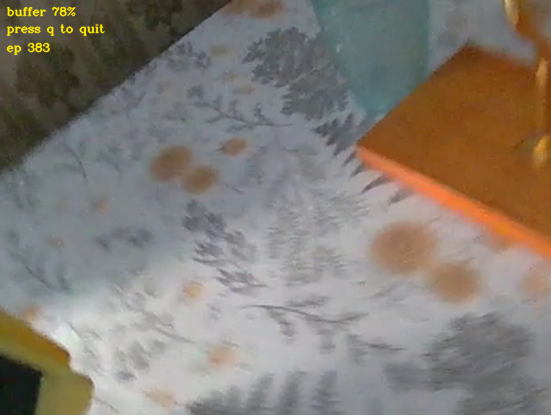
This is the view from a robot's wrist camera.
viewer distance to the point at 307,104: 19.9 inches
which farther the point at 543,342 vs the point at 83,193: the point at 83,193
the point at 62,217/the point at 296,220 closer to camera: the point at 296,220
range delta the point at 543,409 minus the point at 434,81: -6.1 inches
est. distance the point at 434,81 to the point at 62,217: 12.2 inches
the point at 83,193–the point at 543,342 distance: 14.8 inches
